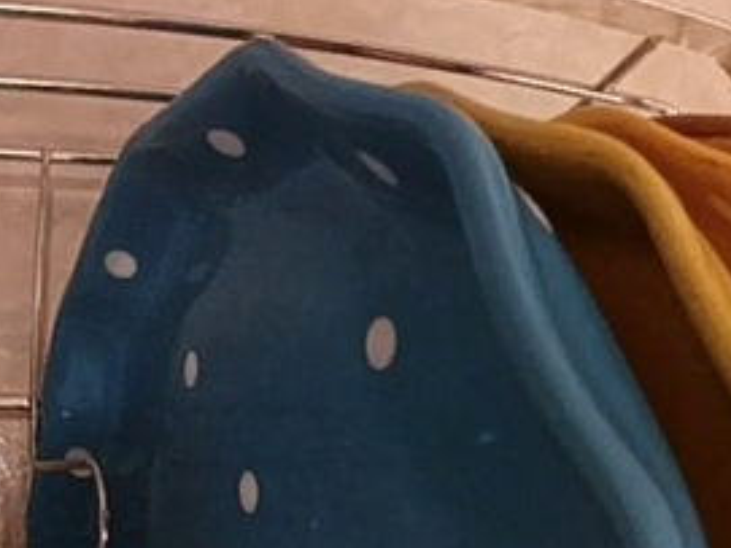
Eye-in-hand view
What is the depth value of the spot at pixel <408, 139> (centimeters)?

10.6 centimetres

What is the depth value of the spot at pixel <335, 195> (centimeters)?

13.1 centimetres

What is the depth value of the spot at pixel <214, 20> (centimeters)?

28.6 centimetres

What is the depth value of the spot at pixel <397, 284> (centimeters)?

11.7 centimetres

